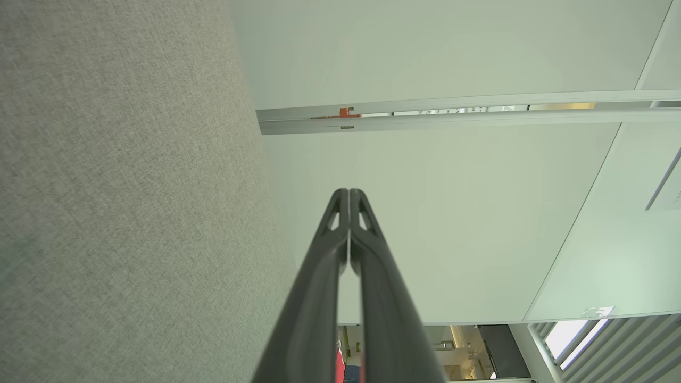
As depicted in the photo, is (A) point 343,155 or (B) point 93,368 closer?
(B) point 93,368

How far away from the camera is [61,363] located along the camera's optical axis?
120 millimetres

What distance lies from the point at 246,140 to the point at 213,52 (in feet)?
0.353

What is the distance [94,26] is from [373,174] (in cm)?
68.1

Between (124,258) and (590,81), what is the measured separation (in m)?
0.946

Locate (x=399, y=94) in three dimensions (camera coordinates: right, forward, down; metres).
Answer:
(0.151, 0.653, -0.223)

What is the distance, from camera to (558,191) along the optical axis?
2.561ft

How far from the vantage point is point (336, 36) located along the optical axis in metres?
0.596

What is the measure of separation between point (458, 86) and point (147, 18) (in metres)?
0.643

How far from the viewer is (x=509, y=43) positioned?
587 millimetres

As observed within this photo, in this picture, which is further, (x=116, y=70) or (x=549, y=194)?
(x=549, y=194)

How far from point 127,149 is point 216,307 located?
0.171 metres

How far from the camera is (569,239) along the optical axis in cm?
86.1

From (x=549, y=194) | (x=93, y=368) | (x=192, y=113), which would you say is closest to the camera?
(x=93, y=368)

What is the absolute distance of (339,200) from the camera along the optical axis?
0.098m

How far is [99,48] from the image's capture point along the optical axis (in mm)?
145

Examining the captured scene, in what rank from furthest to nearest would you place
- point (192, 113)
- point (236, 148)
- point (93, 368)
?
point (236, 148) → point (192, 113) → point (93, 368)

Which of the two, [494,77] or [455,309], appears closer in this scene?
[494,77]

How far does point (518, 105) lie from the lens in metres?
0.664

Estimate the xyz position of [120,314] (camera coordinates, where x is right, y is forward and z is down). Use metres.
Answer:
(-0.137, 0.154, 0.083)

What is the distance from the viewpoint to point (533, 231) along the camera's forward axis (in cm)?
85.7

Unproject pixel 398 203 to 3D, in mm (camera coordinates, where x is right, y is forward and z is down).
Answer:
(185, 823, 67)

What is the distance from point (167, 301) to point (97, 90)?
15.2 centimetres
